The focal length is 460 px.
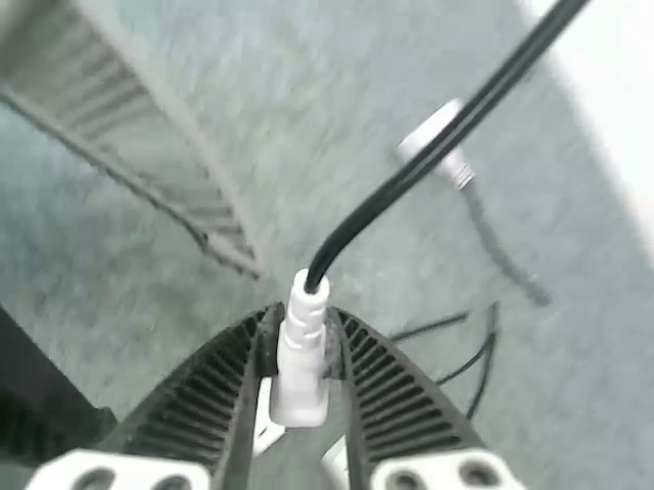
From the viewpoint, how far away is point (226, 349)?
0.10m

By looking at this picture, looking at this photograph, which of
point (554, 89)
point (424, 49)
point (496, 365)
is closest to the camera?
point (496, 365)

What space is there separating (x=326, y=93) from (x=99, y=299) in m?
0.21

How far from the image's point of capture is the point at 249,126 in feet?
1.04

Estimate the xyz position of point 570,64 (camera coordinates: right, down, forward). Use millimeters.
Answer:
(226, -176, 448)

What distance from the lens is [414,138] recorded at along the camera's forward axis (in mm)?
348

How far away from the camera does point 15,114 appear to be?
265 mm

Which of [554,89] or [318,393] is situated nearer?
[318,393]

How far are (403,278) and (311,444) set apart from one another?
0.13 metres

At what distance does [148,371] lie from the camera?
26.2cm

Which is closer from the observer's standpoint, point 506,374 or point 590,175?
point 506,374

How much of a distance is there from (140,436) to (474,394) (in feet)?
0.98

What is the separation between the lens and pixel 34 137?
0.27 meters

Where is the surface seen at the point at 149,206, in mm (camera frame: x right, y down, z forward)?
(-114, -24, 281)

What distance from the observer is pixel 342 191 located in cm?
33.1

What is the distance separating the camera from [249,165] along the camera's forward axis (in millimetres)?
310

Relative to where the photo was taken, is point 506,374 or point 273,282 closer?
point 273,282

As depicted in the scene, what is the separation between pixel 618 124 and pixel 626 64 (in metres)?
0.05

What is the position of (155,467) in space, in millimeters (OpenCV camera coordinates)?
(-28, 34, 71)

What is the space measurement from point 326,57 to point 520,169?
189 millimetres

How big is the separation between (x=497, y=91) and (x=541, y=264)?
0.34 meters

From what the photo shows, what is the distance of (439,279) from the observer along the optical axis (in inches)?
13.59

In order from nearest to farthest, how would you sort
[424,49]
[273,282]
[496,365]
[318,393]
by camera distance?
[318,393] → [273,282] → [496,365] → [424,49]
